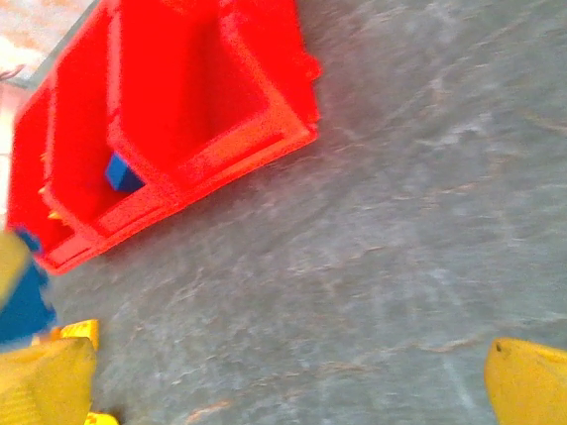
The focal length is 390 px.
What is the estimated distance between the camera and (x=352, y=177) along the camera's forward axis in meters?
0.222

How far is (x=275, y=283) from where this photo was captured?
0.822 ft

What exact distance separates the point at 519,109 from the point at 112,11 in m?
0.282

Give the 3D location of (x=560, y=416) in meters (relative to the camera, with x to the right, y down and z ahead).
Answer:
(0.050, 0.037, 0.069)

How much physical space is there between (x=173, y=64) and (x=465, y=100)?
22.2cm

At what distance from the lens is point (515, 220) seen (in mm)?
164

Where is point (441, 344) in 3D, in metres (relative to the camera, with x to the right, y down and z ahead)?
(0.073, 0.061, 0.177)

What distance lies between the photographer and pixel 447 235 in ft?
0.597

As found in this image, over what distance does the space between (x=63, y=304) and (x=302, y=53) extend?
424 millimetres

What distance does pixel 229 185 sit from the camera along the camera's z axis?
0.294 metres

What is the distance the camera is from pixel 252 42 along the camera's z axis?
0.629 feet

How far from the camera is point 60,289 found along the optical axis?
487 millimetres

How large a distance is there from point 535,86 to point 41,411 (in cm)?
20.4

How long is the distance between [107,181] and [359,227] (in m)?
0.262

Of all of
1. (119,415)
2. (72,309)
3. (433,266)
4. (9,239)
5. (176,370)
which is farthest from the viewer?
(72,309)

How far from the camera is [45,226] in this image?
42.7 cm

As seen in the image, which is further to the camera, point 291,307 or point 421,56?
point 291,307

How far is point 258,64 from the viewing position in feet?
0.627

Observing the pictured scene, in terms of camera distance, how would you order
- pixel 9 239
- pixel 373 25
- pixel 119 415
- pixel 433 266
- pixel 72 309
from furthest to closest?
pixel 72 309
pixel 119 415
pixel 373 25
pixel 433 266
pixel 9 239

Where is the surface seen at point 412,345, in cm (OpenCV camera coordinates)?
(6.3, 6.4, 18.6)

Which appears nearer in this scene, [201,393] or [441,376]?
[441,376]

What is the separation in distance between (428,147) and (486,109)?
1.21 inches

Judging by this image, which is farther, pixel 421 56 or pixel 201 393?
pixel 201 393
